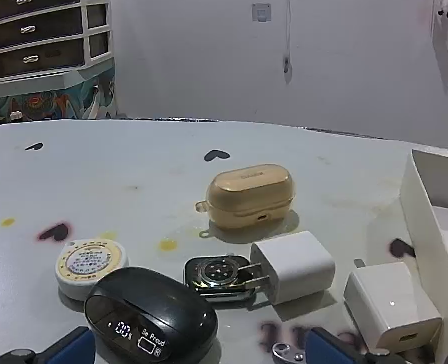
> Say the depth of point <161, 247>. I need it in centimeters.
The depth is 26.7 centimeters.
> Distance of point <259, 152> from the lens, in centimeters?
Point <259, 152> sits about 41.2 centimeters away.
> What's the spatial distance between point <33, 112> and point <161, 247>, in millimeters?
Around 808 millimeters.
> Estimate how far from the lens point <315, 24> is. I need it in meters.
0.976 meters from the camera.
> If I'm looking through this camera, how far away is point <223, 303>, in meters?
0.219 meters or so.
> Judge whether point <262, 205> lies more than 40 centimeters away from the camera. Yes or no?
no
